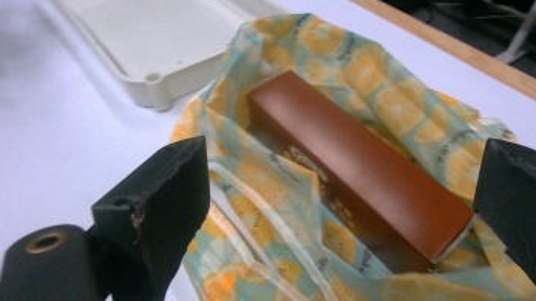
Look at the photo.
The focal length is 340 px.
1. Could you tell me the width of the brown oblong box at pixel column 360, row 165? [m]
0.063
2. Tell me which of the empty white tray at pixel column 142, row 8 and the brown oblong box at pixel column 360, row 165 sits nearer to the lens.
brown oblong box
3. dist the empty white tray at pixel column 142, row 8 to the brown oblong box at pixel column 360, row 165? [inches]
16.0
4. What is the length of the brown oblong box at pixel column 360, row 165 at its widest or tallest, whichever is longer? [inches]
7.1
